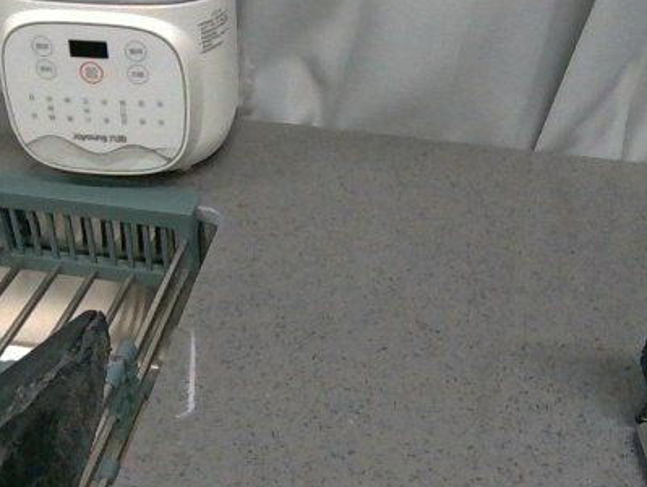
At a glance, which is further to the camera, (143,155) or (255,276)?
(143,155)

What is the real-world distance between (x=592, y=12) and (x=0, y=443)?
0.651 meters

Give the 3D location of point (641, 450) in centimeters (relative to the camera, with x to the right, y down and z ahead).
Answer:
(18.9, 12.3, 39.2)

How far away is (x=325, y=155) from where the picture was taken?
0.661 m

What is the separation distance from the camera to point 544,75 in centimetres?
65.9

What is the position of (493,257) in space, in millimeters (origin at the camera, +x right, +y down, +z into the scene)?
(141, 11, 539)

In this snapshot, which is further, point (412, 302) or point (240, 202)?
point (240, 202)

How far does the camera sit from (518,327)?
1.551ft

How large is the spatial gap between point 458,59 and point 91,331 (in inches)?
24.18

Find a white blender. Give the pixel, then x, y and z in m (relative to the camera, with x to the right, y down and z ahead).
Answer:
[114, 43], at (-0.161, -0.154, 0.487)

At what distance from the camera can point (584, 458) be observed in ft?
1.262

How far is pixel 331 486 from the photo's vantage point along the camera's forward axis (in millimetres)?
357

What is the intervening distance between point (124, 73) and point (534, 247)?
368 millimetres

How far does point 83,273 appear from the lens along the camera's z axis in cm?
60.2

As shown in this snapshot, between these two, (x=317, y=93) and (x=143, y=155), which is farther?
(x=317, y=93)

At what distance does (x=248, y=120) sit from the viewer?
0.709 metres

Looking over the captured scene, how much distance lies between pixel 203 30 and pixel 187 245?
0.184 m

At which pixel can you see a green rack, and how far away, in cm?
(91, 232), 57.7 cm

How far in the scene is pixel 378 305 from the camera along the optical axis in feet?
1.569
